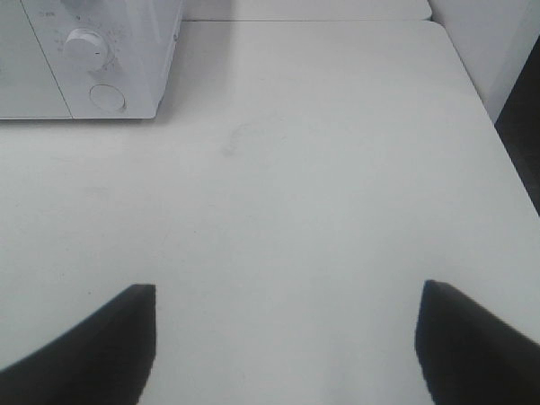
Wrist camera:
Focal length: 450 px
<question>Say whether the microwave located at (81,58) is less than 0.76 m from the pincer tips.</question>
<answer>Yes</answer>
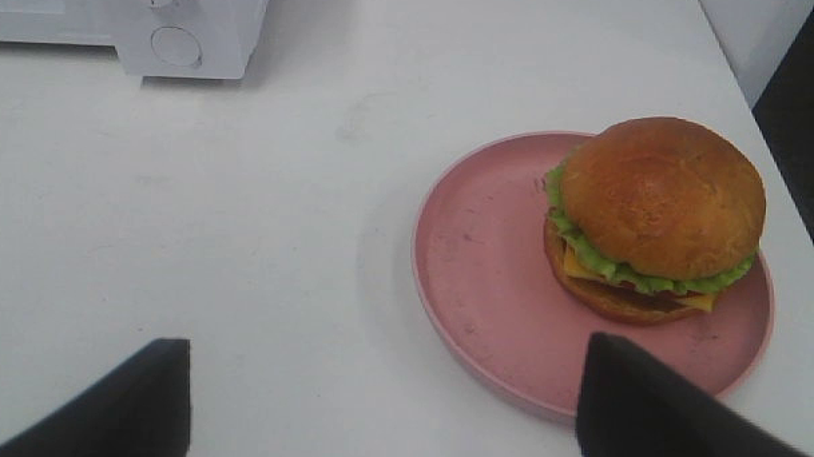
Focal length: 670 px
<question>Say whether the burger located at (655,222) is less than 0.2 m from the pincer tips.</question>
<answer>No</answer>
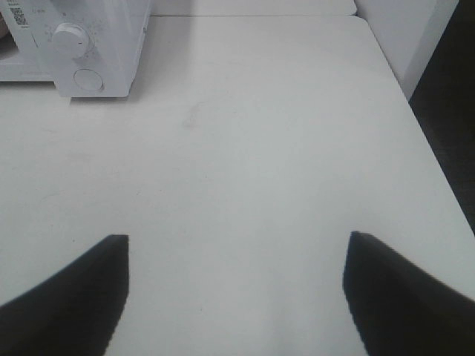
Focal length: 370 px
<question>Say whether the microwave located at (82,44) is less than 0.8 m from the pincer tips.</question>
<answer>Yes</answer>
